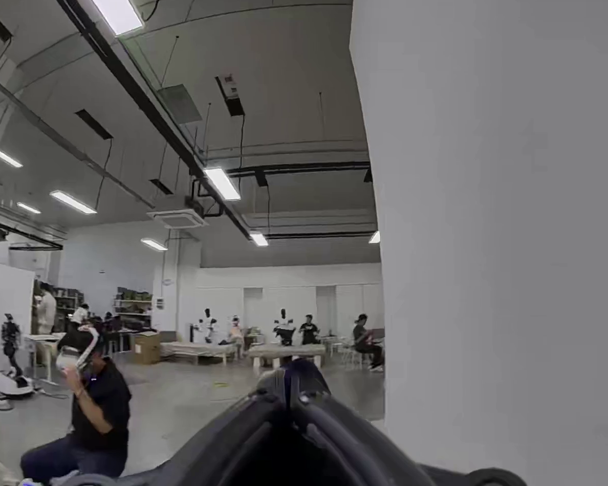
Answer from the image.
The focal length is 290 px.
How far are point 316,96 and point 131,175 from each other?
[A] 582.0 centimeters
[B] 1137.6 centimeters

[A]

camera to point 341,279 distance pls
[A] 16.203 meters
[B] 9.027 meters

[B]

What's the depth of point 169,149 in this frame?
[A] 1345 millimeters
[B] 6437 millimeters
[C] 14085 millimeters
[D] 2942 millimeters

[B]

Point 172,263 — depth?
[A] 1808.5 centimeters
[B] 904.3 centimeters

[B]

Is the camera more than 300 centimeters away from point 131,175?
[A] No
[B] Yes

[B]

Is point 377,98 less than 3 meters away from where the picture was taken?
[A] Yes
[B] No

[A]

